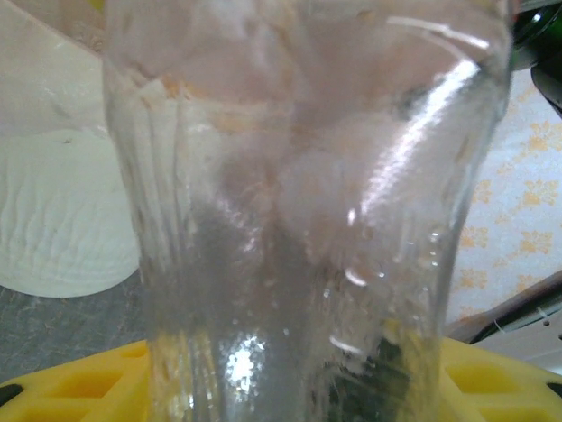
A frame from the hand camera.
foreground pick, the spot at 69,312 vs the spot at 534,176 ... The spot at 69,312.
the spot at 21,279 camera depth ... 346 millimetres.
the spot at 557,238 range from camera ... 608 millimetres.
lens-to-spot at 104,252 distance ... 338 millimetres.
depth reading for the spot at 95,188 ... 263 millimetres.
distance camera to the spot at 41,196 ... 263 millimetres.
